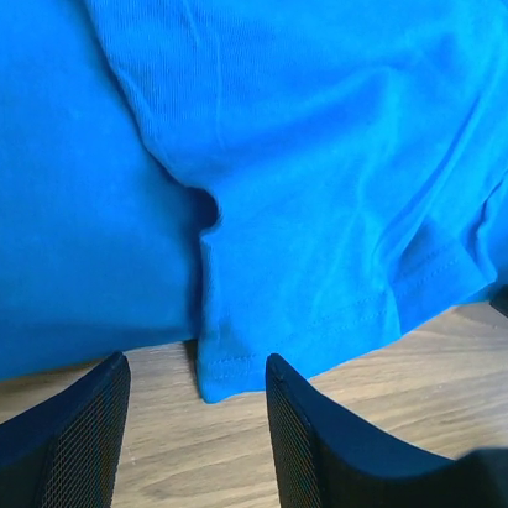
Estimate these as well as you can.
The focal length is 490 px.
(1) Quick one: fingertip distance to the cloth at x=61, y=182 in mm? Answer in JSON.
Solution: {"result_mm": 65}
